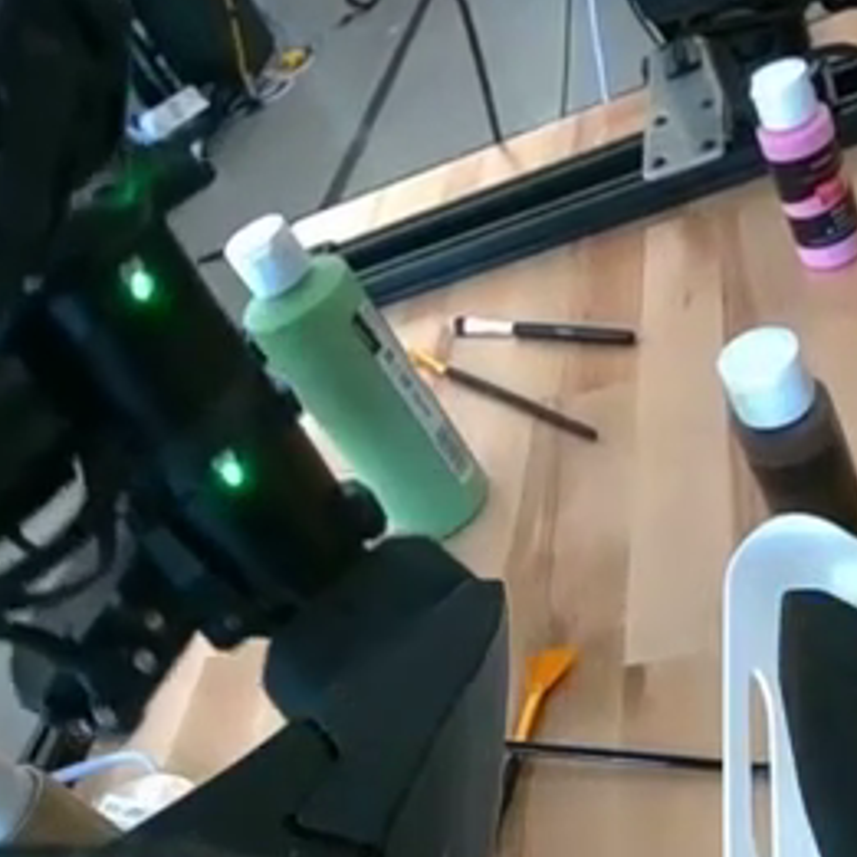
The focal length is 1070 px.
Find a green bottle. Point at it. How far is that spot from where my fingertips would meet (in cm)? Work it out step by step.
Where the fingertips would meet: at (646, 629), depth ≈ 11.0 cm
Green bottle: at (323, 336), depth ≈ 42.8 cm
Ahead = object depth − fingertip depth = 42.8 − 11.0 = 31.8 cm
Right of the fingertips ≈ -10.0 cm
Down from the fingertips ≈ -6.2 cm
Total distance = √(ahead² + right² + down²) = √(31.8² + (-10.0)² + (-6.2)²) = 33.9 cm
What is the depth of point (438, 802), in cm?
7.3
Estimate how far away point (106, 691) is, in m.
0.293
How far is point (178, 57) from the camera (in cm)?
400.8
